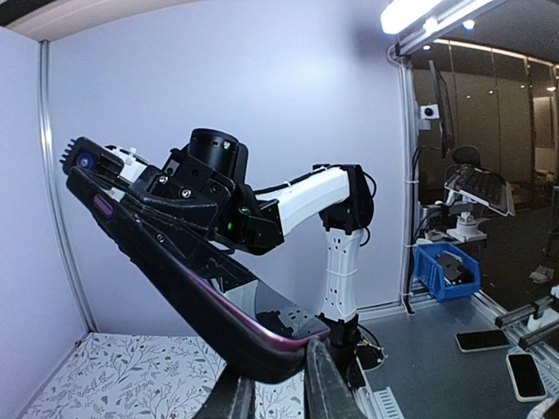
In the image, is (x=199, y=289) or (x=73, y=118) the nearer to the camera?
(x=199, y=289)

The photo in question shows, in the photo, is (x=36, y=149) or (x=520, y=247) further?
(x=520, y=247)

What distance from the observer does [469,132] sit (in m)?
3.18

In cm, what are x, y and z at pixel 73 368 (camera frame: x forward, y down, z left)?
(59.4, 44.4, 55.1)

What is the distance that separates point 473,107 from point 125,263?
13.281ft

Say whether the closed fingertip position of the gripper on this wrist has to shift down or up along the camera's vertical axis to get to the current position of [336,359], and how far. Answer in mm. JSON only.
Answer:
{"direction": "down", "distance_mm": 288}

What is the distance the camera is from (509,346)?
527 millimetres

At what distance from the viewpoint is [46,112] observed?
67.9 cm

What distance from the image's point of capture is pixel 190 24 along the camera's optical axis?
0.66 meters

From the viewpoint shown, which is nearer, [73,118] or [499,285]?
[73,118]

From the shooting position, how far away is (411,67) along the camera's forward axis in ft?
2.21

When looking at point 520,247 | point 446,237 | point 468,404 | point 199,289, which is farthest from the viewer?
point 520,247

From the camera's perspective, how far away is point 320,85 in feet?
2.30

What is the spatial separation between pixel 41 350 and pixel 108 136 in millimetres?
625

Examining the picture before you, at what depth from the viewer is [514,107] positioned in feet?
10.13

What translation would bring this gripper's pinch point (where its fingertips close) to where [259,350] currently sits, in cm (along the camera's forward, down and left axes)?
(-2.2, -1.4, 0.5)

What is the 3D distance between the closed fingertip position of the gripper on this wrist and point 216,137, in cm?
25.5

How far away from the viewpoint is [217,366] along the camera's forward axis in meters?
0.65

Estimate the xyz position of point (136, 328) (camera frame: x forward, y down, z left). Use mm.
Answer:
(828, 395, 449)

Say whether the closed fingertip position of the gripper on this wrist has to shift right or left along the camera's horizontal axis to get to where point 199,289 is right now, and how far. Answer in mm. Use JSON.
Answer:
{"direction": "left", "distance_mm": 22}

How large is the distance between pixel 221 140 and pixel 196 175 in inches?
3.34

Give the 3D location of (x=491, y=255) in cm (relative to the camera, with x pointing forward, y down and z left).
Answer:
(258.7, 53.2, -229.1)

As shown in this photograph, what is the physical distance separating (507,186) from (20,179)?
1.41 metres

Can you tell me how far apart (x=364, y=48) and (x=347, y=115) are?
0.19 metres

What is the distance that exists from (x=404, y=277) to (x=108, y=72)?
103.0 cm

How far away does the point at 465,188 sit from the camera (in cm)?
61.7

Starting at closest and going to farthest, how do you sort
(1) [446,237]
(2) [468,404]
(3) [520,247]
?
(2) [468,404]
(1) [446,237]
(3) [520,247]
